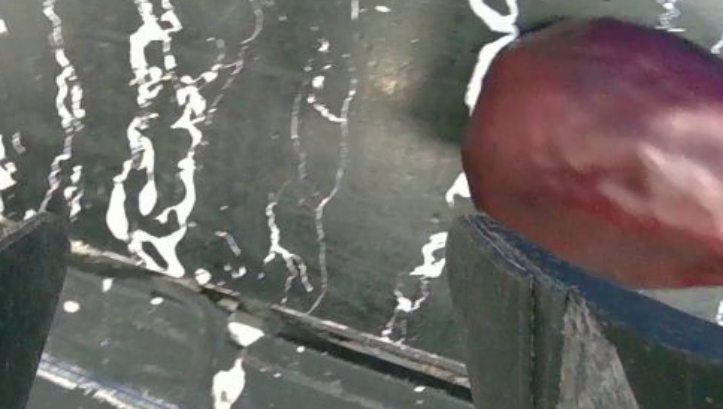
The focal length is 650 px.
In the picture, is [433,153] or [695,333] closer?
[695,333]

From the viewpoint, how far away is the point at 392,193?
0.252m

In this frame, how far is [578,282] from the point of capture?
0.346ft

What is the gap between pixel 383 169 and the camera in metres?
0.249

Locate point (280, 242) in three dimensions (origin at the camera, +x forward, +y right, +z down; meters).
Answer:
(0.272, -0.035, 0.016)

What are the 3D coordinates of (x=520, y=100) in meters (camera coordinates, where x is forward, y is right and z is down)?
(0.181, 0.043, -0.029)

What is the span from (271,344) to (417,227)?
0.092 meters

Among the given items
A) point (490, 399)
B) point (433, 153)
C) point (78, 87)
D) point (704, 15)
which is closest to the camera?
point (490, 399)

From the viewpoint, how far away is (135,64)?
0.254m

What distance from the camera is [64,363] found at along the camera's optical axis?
0.330 m

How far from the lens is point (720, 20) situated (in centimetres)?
20.7

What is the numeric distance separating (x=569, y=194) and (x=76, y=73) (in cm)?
20.2

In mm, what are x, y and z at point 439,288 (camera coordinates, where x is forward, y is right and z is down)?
(264, 30, 33)

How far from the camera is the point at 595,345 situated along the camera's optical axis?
0.087 m

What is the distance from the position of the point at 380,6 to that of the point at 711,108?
11.0 centimetres

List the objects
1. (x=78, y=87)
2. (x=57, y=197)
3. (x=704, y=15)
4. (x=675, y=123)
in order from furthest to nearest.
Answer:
(x=57, y=197), (x=78, y=87), (x=704, y=15), (x=675, y=123)

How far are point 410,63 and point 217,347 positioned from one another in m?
0.162

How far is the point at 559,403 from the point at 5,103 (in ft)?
0.885

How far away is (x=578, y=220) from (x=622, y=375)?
101 mm

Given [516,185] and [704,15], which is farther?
[704,15]

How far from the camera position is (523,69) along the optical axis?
183mm

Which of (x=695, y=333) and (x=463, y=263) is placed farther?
(x=463, y=263)

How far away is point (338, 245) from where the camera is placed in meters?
0.266
